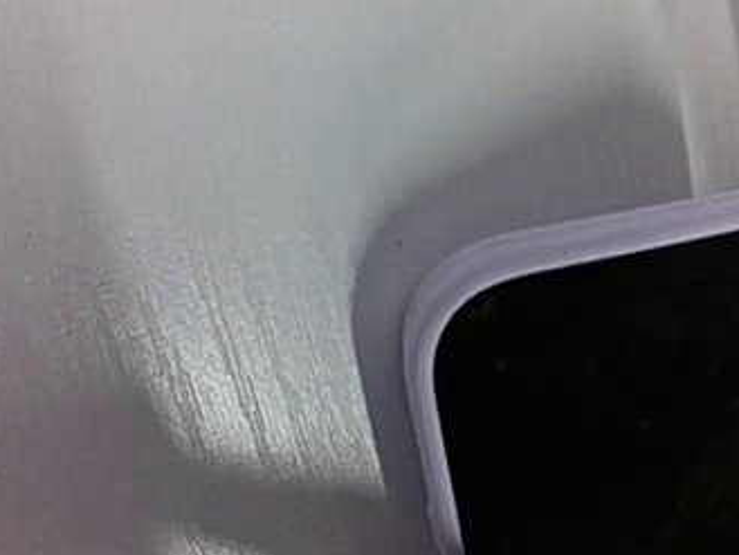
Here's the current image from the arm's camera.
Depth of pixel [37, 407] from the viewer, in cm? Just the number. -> 7.7
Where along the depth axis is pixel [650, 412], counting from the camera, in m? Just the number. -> 0.089
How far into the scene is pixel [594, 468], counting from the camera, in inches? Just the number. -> 3.6
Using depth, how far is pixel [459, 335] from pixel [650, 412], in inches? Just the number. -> 1.0
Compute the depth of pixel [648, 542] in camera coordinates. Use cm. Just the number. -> 9.4
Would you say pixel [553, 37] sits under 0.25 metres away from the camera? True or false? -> True
